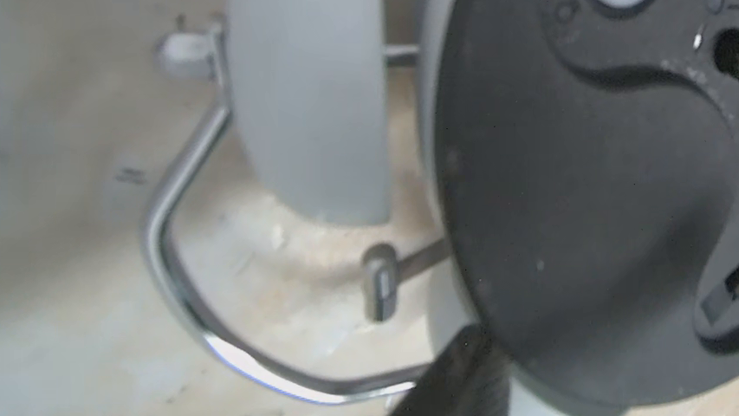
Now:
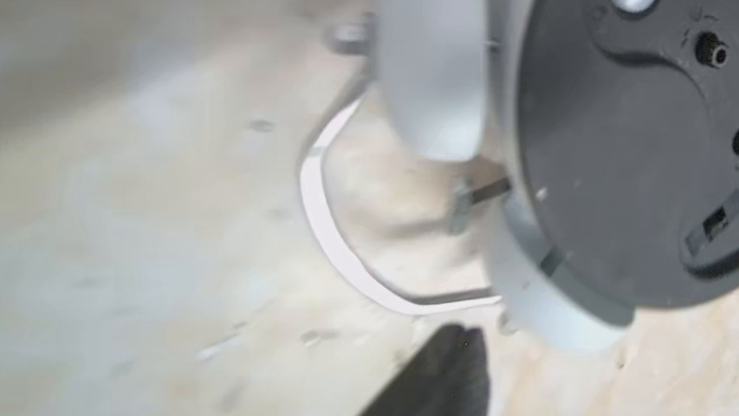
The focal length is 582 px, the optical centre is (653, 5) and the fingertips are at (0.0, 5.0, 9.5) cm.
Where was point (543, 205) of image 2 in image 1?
[489, 303]
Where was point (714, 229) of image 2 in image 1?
out of view
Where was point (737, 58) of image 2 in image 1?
out of view
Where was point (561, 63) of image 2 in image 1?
[502, 97]
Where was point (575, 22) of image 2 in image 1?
[527, 30]
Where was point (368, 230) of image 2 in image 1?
[304, 281]
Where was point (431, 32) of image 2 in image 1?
[298, 49]
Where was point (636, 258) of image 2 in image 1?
[631, 347]
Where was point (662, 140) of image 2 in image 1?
[666, 188]
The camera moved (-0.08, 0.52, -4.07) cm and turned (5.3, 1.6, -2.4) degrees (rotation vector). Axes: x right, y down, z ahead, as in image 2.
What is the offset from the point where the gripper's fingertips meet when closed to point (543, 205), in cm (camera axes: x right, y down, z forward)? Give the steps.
Match in image 1: (489, 303)
Lens distortion: small
Corrected for the turn = (489, 303) rotated by (-5.3, -1.6, 2.4) degrees = (448, 369)
Shift in y = 369 - 205 = 164 px
Pixels from centre = 369 - 5 = 364 px
Depth = (focal length × move down - pixels from centre × move ahead) / shift = (582 × 0.52 - 364 × (-4.07)) / 164 = (302.64 - (-1481.48)) / 164 = 1784.12 / 164 = 10.9 cm
Right of the camera ≈ -2.1 cm
Down from the camera ≈ 3.5 cm
Offset = (right, down, depth) - fingertips = (-2.1, 3.5, 10.9) - (0.0, 5.0, 9.5) = (-2.1, -1.5, 1.4) cm
Is that point where the fingertips would close? no
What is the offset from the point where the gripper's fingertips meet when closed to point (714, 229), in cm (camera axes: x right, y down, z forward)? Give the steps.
Match in image 1: out of view, so can't triangulate
Depth ≈ 14.3 cm
Right of the camera ≈ 1.5 cm
Down from the camera ≈ 5.1 cm
Offset = (right, down, depth) - fingertips = (1.5, 5.1, 14.3) - (0.0, 5.0, 9.5) = (1.5, 0.1, 4.8) cm
Is that point where the fingertips would close? no
